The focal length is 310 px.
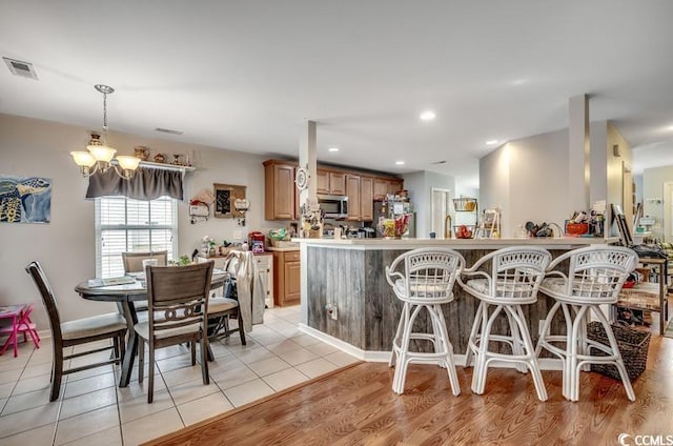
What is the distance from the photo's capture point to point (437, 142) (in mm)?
4602

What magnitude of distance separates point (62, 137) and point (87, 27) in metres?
2.43

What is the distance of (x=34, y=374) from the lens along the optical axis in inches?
101

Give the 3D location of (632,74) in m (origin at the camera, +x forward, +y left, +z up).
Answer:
(2.52, -2.41, 1.21)

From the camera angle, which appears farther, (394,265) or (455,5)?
(394,265)

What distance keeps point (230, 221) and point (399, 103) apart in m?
3.15

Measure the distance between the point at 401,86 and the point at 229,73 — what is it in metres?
1.46

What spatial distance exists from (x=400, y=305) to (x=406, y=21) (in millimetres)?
2172

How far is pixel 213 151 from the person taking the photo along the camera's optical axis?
475cm

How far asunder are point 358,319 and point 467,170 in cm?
516

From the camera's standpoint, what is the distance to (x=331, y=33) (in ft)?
6.56

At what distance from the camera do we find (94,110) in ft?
10.7

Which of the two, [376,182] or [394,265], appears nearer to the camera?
[394,265]

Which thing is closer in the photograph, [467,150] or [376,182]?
[467,150]

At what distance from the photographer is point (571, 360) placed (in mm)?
2168

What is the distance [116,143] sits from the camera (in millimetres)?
4000

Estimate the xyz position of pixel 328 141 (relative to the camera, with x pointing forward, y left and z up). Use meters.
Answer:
(4.55, 0.12, 1.20)

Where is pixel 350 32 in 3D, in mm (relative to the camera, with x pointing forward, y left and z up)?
(1987, -91, 1221)

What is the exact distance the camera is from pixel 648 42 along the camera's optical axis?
6.88 ft

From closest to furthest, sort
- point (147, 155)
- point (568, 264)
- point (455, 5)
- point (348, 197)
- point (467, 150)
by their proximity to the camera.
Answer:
1. point (455, 5)
2. point (568, 264)
3. point (147, 155)
4. point (467, 150)
5. point (348, 197)

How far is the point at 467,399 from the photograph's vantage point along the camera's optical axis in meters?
2.17

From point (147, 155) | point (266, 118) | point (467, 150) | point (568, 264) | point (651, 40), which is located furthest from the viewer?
point (467, 150)

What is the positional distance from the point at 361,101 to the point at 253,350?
8.82 feet
